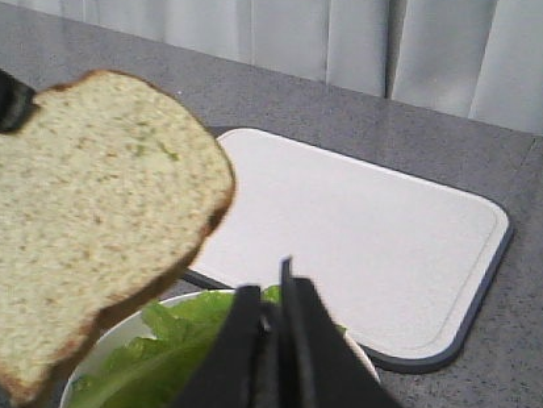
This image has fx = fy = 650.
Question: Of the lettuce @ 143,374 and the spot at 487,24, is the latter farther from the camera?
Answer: yes

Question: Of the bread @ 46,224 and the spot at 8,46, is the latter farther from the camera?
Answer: yes

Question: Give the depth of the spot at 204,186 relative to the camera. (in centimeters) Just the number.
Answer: 27.5

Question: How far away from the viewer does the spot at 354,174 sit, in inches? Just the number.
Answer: 24.9

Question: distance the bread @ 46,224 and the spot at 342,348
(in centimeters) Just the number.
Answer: 19.4

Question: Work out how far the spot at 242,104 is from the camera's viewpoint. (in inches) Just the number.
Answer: 30.8

